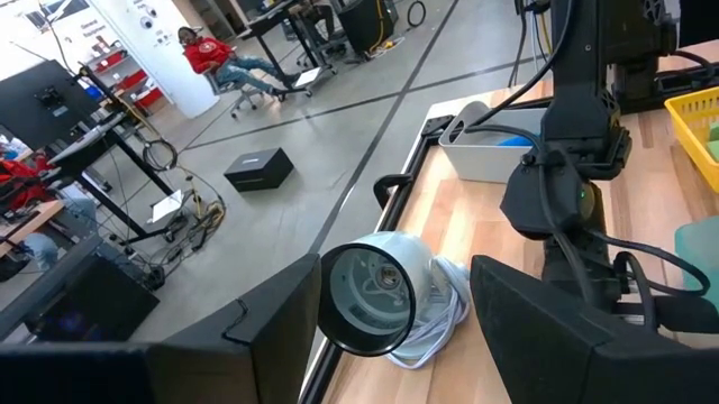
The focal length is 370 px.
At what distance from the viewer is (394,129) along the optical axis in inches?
106.94

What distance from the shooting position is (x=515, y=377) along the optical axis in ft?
0.268

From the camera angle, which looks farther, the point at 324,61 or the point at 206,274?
the point at 324,61

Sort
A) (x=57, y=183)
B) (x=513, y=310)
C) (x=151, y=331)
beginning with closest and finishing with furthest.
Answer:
(x=513, y=310) < (x=151, y=331) < (x=57, y=183)

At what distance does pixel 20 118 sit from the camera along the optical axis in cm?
228.0

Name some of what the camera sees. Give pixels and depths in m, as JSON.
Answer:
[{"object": "table", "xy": [449, 228], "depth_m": 0.577}]

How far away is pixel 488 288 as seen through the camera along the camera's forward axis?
93 millimetres

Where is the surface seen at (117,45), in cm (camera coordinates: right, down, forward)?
(-304.9, -199.6, 447.7)

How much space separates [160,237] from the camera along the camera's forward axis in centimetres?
308.1

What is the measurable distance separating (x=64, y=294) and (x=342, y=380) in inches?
88.86

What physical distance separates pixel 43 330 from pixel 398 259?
243.2cm

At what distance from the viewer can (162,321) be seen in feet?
7.417

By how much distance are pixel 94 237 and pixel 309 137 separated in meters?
1.792

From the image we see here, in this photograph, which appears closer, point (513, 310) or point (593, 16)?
point (513, 310)

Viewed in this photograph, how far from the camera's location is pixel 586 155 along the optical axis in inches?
12.87

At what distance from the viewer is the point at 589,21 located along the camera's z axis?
1.009 ft

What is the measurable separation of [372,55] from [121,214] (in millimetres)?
2969

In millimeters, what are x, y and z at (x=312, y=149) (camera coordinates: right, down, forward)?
(-419, -472, 3077)
